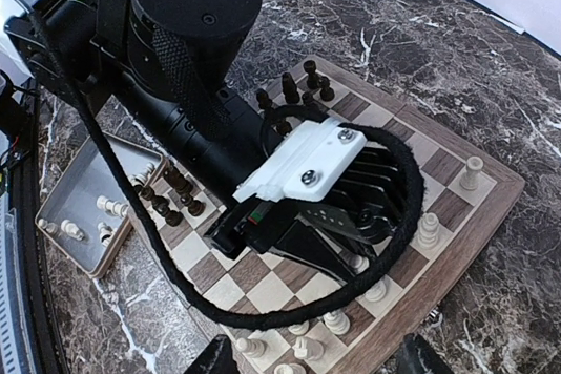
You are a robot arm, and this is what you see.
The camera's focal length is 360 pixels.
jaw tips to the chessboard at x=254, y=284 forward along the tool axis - 0.156 metres.
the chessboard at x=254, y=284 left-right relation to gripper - Left.
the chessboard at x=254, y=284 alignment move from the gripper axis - 0.052 metres left, 0.123 metres down.
